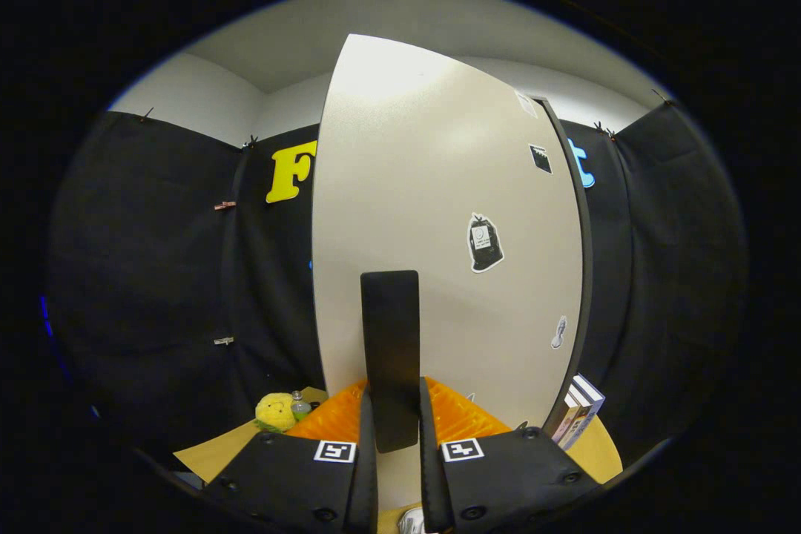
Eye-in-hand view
Depth reading at the black door handle? (in mm) Just the number.
114

is the black door handle thinner than 50 mm across
Write 1 for yes and 0 for no.
1

